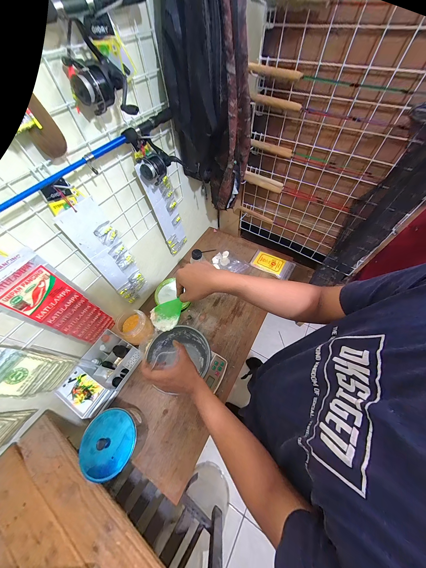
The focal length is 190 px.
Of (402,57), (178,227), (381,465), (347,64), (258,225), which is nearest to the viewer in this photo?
(381,465)

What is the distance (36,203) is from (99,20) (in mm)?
336

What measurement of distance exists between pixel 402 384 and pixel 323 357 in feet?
0.37

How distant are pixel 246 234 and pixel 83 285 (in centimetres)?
82.3

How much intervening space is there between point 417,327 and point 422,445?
11.4cm

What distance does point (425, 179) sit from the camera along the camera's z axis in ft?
1.65

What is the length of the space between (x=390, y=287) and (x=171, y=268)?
0.80 meters

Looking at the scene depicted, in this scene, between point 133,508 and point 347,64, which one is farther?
point 133,508

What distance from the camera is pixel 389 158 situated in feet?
1.72

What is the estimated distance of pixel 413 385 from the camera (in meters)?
0.18

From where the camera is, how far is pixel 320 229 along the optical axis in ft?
2.63

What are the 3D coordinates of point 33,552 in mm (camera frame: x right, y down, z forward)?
(-399, 598, 416)

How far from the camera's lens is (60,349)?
0.58 meters

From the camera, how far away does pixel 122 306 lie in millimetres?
705

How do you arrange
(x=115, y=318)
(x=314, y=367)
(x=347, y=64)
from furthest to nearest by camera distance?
(x=115, y=318), (x=347, y=64), (x=314, y=367)

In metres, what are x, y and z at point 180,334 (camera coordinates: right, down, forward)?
(-0.114, 0.180, 0.664)

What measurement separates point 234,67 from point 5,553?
4.180 feet

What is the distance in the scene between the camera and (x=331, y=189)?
665 millimetres

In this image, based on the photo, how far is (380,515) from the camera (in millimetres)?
152

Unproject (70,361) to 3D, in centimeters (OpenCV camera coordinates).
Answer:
(-41.3, 22.5, 54.0)

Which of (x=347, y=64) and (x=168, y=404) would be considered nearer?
(x=347, y=64)

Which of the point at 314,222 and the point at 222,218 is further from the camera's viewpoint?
the point at 222,218

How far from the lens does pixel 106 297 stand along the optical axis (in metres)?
0.64
